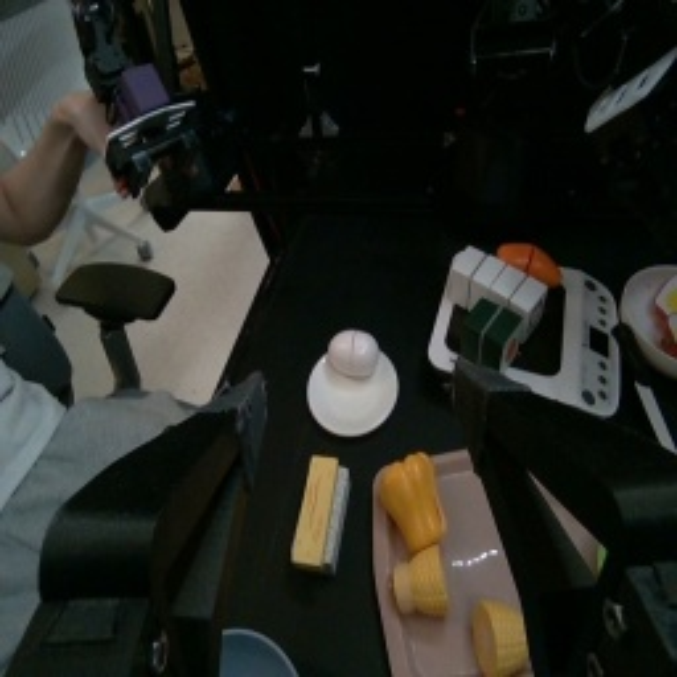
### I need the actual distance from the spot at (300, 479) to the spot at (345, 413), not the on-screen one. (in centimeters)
6.9 centimeters

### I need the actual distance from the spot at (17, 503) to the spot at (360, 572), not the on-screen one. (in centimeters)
45.1 centimeters

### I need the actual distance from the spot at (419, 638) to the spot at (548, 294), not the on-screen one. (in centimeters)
30.5 centimeters

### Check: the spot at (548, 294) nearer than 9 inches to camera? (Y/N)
N

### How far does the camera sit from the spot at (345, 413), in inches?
17.0 inches

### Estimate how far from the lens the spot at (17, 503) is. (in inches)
20.1 inches

